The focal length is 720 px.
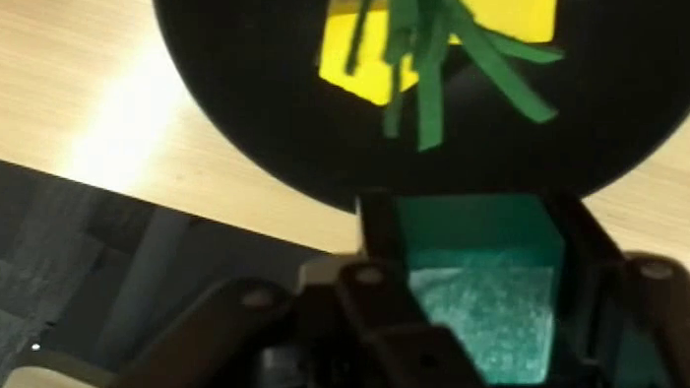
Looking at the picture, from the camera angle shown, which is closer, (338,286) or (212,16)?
(338,286)

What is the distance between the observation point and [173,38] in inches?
9.38

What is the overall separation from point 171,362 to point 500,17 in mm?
180

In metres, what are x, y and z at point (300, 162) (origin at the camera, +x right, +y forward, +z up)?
(-0.017, 0.275, 0.012)

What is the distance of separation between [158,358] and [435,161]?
0.196 metres

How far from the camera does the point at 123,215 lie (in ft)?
4.701

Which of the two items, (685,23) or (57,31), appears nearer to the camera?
(685,23)

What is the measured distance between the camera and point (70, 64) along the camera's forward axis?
13.42 inches

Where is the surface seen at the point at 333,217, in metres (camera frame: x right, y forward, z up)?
(-0.006, 0.374, -0.012)

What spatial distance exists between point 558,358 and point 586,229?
0.030 m

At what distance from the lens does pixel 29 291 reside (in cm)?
164.9

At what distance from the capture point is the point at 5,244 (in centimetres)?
156.7

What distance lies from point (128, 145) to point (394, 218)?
24.9cm

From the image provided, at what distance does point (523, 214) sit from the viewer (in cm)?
15.8

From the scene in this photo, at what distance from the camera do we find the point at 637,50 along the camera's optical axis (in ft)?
0.765

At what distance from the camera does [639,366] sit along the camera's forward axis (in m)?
0.104

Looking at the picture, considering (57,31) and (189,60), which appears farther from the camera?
(57,31)

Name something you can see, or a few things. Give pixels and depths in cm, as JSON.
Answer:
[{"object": "green block", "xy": [488, 317], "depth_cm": 14.9}]
